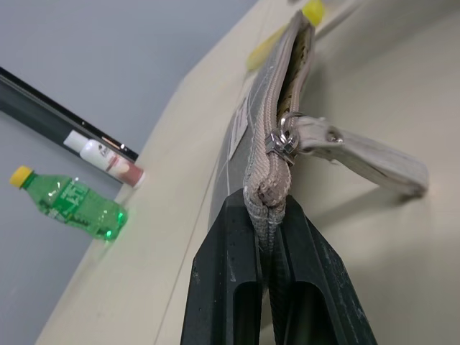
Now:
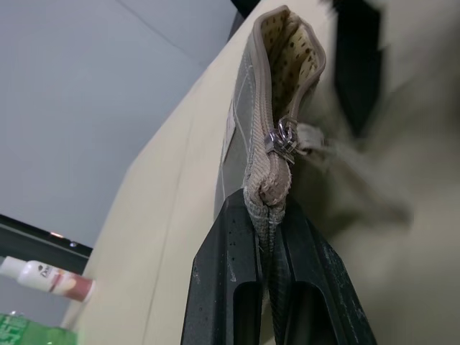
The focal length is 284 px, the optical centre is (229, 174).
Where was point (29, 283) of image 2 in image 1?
[90, 159]
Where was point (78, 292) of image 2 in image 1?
[131, 177]
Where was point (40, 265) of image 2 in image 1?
[100, 145]
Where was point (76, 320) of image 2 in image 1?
[127, 201]
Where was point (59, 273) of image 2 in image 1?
[115, 156]
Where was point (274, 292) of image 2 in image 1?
on the gripper
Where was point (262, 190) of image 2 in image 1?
moved
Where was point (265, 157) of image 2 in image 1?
moved
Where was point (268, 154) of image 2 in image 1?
moved
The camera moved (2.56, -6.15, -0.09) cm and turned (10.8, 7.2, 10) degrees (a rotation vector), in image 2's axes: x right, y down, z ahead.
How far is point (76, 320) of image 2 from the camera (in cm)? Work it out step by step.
Match in image 1: (127, 201)
Lens distortion: small
With the camera's turn undone = (127, 201) rotated by (-10.8, -7.2, -10) degrees = (91, 282)
Disparity in y = 282 - 320 = -38 px
Pixels from centre = 282 - 174 = 108 px
Depth = (focal length * move down - pixels from centre * move ahead) / disparity = (284 * (-6.15) - 108 * (-0.09)) / (-38) = (-1746.6 - (-9.72)) / (-38) = -1736.88 / (-38) = 45.7 cm
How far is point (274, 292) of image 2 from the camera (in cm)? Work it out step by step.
Match in image 1: it moves with the camera, so can't triangulate
Depth by eye ≈ 7.0 cm
